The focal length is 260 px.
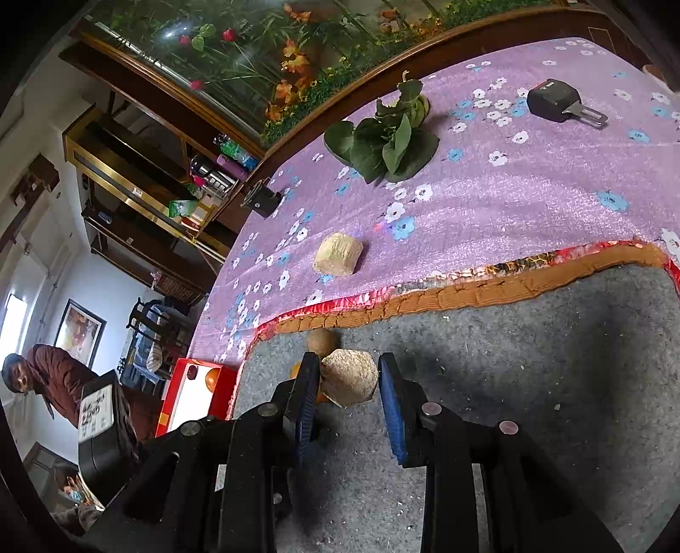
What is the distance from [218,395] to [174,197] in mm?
2252

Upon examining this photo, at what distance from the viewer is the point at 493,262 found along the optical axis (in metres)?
0.138

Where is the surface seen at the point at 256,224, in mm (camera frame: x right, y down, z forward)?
(-207, -155, 558)

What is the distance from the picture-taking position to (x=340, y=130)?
0.884 ft

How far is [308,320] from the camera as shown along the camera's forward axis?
22.8cm

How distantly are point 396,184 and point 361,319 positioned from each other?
0.519 feet

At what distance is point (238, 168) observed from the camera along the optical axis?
1380 mm

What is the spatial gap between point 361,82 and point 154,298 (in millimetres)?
5350

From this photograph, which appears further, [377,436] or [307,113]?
[307,113]

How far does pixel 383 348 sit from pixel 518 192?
150 millimetres

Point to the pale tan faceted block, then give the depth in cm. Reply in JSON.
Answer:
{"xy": [350, 376], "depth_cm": 10.9}

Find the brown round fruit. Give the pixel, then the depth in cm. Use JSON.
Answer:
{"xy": [321, 340], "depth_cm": 18.9}

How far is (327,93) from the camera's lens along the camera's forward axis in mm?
990

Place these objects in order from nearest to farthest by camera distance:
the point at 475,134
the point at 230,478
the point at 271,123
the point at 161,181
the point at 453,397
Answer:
the point at 230,478 < the point at 453,397 < the point at 475,134 < the point at 271,123 < the point at 161,181

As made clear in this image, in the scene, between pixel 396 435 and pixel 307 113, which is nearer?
pixel 396 435

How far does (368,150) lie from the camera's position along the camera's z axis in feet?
0.841

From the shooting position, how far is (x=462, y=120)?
0.236 metres

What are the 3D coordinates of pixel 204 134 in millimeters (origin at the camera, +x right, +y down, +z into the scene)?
(-917, -1020, 1273)

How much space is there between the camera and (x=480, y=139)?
20.2cm
